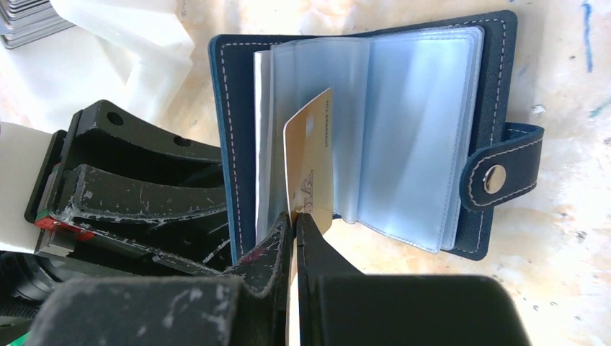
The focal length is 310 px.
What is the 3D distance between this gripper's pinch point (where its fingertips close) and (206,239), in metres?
0.054

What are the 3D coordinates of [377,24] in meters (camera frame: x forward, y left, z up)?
(0.150, -0.035, 0.073)

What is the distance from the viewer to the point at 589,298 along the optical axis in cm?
13.5

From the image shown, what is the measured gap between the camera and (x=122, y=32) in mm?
173

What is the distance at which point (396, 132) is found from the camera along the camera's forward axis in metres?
0.144

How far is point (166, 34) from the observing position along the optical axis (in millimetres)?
200

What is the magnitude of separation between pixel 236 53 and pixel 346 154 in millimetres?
73

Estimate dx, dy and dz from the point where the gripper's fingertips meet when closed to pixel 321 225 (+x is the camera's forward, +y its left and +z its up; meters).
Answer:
(0.005, -0.012, -0.005)

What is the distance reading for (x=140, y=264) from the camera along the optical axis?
0.492 feet

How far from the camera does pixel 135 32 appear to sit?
177 mm

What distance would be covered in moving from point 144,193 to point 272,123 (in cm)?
6.5

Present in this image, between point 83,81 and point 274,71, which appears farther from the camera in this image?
point 83,81

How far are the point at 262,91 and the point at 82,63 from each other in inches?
9.57

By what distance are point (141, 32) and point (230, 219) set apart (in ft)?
0.435

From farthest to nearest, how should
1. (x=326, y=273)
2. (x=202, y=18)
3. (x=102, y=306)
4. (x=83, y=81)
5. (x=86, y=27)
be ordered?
(x=83, y=81) → (x=202, y=18) → (x=86, y=27) → (x=326, y=273) → (x=102, y=306)

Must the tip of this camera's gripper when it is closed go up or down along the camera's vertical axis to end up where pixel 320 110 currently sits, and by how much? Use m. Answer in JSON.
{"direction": "up", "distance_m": 0.047}

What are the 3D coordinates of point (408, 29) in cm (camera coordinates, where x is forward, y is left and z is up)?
(14.0, -4.6, 6.6)

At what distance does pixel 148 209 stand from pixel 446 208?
12.8cm

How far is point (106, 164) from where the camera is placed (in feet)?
0.477

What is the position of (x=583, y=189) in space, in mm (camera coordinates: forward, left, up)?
(125, -113, -6)

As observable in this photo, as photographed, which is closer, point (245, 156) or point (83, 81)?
point (245, 156)

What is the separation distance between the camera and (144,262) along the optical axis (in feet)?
0.492

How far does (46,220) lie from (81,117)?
0.052 m

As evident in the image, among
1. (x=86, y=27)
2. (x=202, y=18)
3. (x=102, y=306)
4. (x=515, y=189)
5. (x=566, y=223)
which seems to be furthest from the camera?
(x=202, y=18)

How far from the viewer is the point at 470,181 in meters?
0.100

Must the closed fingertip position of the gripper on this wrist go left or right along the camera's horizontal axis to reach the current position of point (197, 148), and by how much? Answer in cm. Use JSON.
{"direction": "left", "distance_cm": 5.4}

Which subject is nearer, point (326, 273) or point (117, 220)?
point (326, 273)
